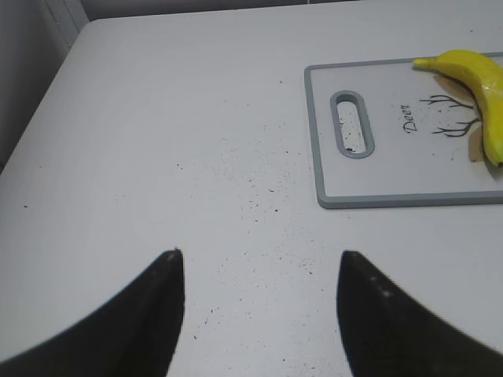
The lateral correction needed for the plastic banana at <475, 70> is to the right.
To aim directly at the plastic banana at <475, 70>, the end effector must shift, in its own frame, up.
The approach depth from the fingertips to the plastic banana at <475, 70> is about 35.5 centimetres.
